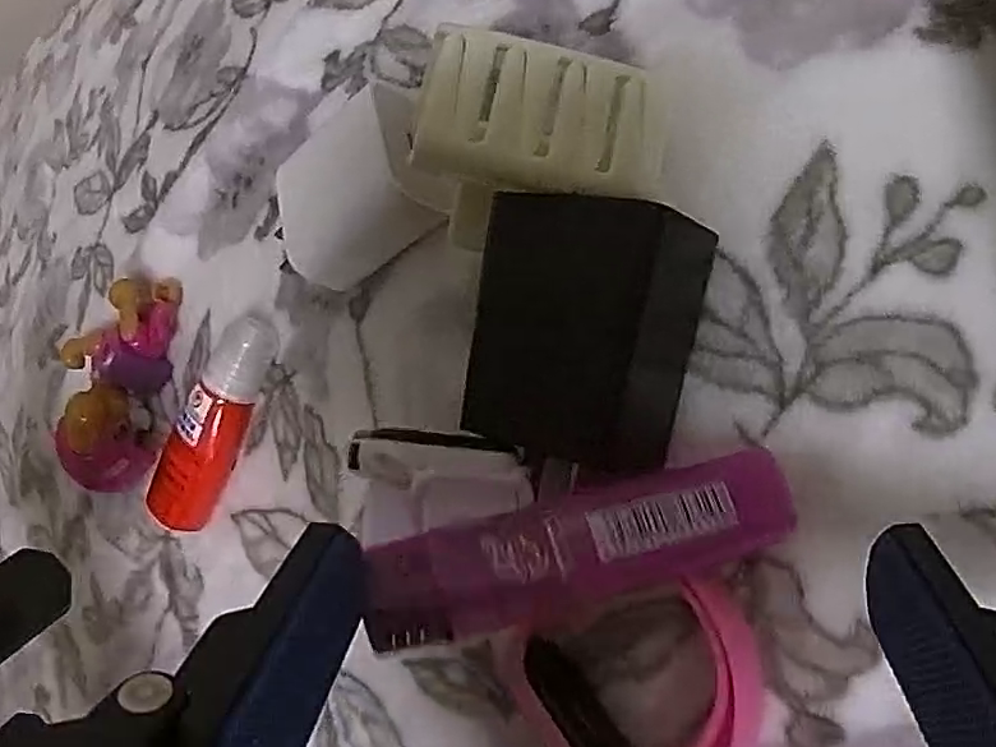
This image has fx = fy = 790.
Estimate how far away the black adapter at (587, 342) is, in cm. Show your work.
Actual size ~ 4.4 cm
Opposite edges: (474, 327), (689, 356)
Size in pixels = sqrt((689 - 474)**2 + (356 - 327)**2) = 217 px
Depth = focal length * actual size / size in pixels = 790 * 4.4 / 217 = 16.0 cm
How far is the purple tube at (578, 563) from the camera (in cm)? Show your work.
Actual size ~ 1.9 cm
Opposite edges: (560, 498), (589, 602)
Size in pixels = sqrt((589 - 560)**2 + (602 - 498)**2) = 108 px
Depth = focal length * actual size / size in pixels = 790 * 1.9 / 108 = 13.9 cm
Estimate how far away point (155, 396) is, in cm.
26.5
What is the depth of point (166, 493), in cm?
22.0
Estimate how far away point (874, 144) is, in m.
0.152
